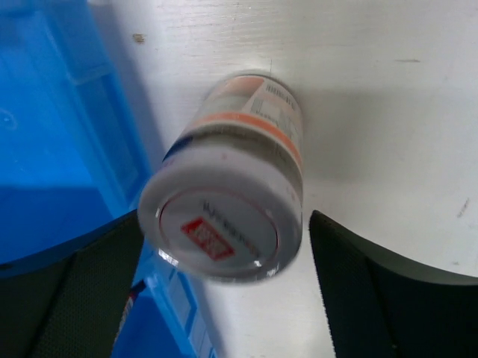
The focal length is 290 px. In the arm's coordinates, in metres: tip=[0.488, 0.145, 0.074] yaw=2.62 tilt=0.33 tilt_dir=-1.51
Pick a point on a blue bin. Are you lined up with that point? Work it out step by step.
Blue bin: at (75, 171)
Where the gripper would land: (226, 215)
Offset right in the picture ~ -0.135 m
Offset up in the picture ~ -0.024 m, ignoring height (the point only appears above the landing spot because of the viewpoint)
Picture right, in the arm's axes = (cos(yaw), sin(yaw)) = (cos(2.62), sin(2.62)) = (-0.867, 0.498)
Picture up, in the arm's axes = (-sin(yaw), cos(yaw)) = (-0.498, -0.867)
Move = offset right * picture right + offset up * picture up = -0.135 * (-0.867, 0.498) + (-0.024) * (-0.498, -0.867) = (0.129, -0.046) m
Target = tip + move = (0.488, 0.145) + (0.129, -0.046) = (0.617, 0.099) m
Length of the move = sqrt(0.129**2 + (-0.046)**2) = 0.137 m
Lined up (within 0.02 m)? 0.137 >= 0.02, so no
